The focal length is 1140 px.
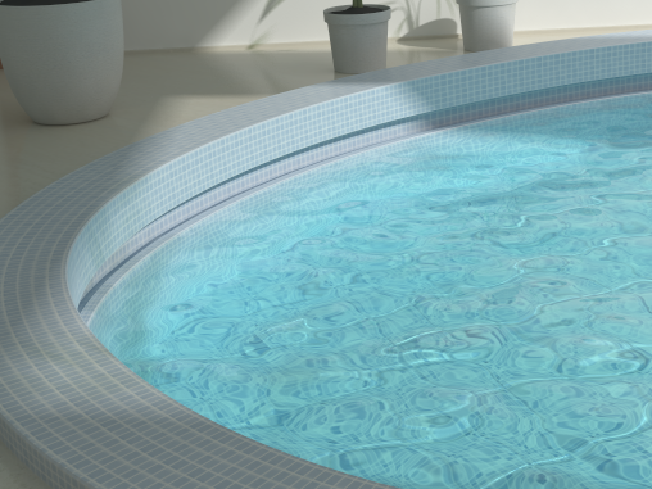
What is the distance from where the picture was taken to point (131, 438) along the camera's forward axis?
2708mm

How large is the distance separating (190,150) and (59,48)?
1.14 metres

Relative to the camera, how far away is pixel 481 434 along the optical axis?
10.7 ft

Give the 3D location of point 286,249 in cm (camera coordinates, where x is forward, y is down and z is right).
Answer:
(479, 2, -16)

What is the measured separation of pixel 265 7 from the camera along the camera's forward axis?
774cm

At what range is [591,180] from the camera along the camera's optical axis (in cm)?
542

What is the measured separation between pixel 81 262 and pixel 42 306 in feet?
2.07

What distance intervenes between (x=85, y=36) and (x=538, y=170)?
238cm

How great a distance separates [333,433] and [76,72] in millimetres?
3123

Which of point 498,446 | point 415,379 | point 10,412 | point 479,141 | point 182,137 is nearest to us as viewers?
point 10,412

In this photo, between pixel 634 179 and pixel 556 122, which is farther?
pixel 556 122

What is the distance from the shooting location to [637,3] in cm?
770

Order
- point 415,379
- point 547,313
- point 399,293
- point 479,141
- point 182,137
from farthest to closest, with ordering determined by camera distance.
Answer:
point 479,141 → point 182,137 → point 399,293 → point 547,313 → point 415,379

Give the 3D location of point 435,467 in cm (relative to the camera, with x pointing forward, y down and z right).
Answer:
(312, 60, 30)

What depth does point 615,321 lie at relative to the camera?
154 inches

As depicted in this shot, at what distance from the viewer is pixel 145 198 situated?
4758mm

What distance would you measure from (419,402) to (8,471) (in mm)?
1251

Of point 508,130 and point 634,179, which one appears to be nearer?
point 634,179

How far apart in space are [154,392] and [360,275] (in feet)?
5.47

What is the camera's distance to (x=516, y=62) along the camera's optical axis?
6579 millimetres

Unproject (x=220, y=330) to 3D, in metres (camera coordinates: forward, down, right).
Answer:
(4.07, 0.30, -0.37)

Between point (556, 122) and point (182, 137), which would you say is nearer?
point (182, 137)

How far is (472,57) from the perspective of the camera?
264 inches
